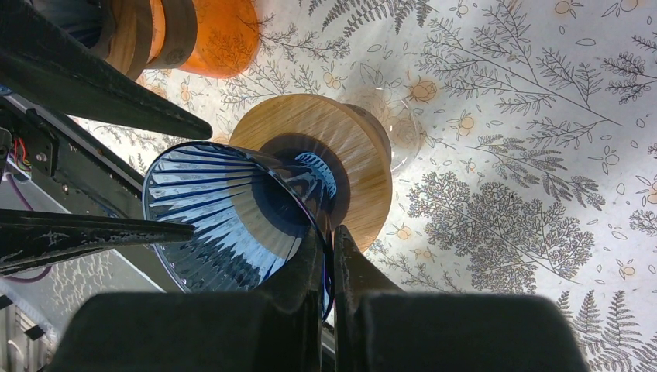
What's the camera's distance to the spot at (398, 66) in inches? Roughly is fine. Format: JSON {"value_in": 11}
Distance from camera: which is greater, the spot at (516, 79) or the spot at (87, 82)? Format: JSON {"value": "spot at (516, 79)"}
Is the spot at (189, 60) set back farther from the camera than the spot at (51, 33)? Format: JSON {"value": true}
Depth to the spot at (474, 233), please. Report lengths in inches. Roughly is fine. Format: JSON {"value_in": 12}
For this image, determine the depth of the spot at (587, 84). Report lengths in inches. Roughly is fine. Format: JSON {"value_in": 9}
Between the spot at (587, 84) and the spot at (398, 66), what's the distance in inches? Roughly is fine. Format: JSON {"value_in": 5}
